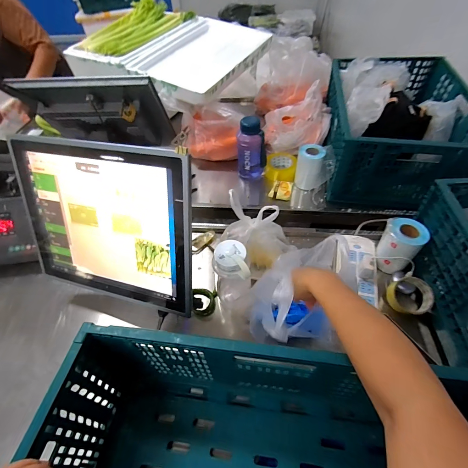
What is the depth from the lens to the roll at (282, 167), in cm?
96.9
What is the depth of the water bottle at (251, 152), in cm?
91.1
